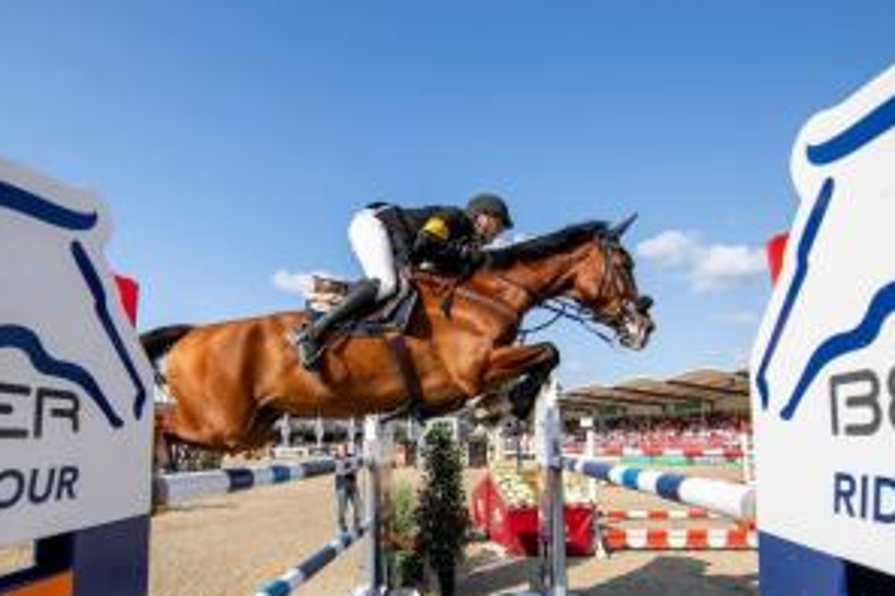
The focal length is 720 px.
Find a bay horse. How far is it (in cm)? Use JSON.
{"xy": [439, 346], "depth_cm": 332.7}
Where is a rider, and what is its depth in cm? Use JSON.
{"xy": [397, 249], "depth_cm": 350.9}
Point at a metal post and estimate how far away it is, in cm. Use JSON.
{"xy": [554, 524], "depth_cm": 366.4}
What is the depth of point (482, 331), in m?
3.283
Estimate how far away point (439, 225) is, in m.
3.557
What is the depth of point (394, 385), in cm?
334.5
